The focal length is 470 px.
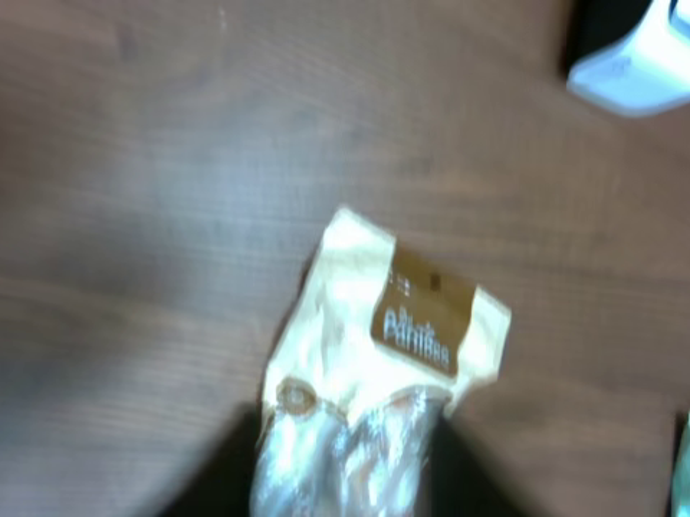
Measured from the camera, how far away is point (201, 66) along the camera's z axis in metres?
0.230

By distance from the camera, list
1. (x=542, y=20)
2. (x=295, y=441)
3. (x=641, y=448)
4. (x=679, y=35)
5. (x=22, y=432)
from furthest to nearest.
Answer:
(x=641, y=448), (x=542, y=20), (x=679, y=35), (x=295, y=441), (x=22, y=432)

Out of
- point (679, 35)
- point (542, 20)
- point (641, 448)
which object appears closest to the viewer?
point (679, 35)

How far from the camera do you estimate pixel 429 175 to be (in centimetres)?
29.6

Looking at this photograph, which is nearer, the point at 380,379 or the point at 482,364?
the point at 380,379

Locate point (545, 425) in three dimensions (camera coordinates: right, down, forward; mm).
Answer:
(160, 134, 373)

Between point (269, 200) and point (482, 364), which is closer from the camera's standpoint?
point (269, 200)

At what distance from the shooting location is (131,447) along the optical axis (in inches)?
9.30

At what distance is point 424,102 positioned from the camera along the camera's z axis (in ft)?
0.947

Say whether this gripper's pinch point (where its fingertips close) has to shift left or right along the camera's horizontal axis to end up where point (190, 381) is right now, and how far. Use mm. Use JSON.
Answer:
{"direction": "left", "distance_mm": 80}

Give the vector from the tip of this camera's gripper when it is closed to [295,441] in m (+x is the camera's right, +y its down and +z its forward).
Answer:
(-0.026, 0.070, 0.168)

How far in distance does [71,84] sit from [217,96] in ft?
0.215

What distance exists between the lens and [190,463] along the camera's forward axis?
251mm

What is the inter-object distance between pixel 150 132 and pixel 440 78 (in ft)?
0.576

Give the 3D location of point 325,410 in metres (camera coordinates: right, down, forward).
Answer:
(-0.011, 0.086, 0.265)

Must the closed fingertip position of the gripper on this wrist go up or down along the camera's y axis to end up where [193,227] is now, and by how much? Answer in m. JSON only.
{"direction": "up", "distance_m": 0.050}

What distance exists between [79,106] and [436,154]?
19.8 centimetres

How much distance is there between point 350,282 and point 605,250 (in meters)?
0.237

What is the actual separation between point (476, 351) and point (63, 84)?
272mm

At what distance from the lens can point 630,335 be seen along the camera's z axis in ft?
1.330

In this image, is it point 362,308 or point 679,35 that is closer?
point 362,308

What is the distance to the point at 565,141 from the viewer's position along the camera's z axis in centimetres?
34.4

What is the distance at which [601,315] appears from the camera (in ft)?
1.266

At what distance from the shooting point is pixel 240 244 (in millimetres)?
249

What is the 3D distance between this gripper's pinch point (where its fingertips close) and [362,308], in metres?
0.170

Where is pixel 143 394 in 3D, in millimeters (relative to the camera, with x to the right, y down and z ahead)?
(-103, 69, 236)

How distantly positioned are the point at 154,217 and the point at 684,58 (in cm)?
33.3
